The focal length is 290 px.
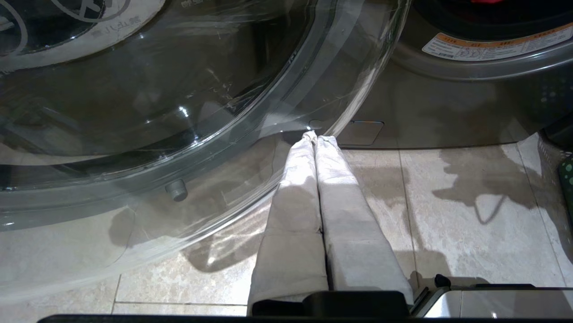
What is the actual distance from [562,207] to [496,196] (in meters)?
0.158

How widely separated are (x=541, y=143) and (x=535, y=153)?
0.133 ft

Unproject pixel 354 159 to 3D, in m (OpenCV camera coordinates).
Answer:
(0.180, -0.018, 0.766)

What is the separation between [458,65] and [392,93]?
120 mm

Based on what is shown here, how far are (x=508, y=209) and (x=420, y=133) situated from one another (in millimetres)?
299

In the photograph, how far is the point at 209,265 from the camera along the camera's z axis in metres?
0.660

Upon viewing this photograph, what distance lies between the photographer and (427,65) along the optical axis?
0.506m

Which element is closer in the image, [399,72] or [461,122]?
[399,72]

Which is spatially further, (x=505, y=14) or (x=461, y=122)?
(x=461, y=122)

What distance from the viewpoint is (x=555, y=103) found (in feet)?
2.000

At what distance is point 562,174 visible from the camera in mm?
727

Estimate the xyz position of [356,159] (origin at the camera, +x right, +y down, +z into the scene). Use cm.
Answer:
(18.5, -1.6, 76.4)

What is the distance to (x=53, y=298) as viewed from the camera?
63.5 cm

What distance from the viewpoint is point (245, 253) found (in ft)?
2.202

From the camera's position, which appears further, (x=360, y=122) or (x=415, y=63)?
(x=360, y=122)

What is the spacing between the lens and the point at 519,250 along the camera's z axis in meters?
0.675

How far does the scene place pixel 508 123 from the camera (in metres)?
0.675

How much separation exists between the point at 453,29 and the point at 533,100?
28.7 centimetres

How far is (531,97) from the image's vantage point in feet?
1.907

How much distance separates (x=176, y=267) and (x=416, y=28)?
0.672 metres

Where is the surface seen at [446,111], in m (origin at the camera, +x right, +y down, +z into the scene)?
(0.339, -0.116, 0.610)
